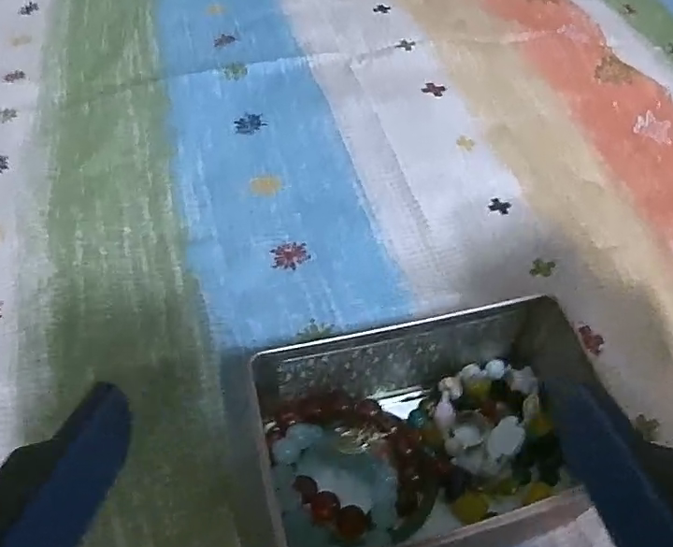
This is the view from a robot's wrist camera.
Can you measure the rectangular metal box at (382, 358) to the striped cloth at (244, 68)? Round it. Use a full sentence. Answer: The 3D distance between the rectangular metal box at (382, 358) and the striped cloth at (244, 68) comes to 0.28 m.
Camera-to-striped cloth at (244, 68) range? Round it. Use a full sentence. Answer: The camera sees the striped cloth at (244, 68) at a depth of 0.43 m.
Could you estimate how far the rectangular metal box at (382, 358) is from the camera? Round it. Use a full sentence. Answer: Along the camera's viewing axis, the rectangular metal box at (382, 358) is 0.25 m out.
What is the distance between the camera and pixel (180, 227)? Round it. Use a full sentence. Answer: The picture puts pixel (180, 227) at a depth of 0.34 m.
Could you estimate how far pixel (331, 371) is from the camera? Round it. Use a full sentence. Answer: Seen from the camera, pixel (331, 371) lies at a depth of 0.25 m.
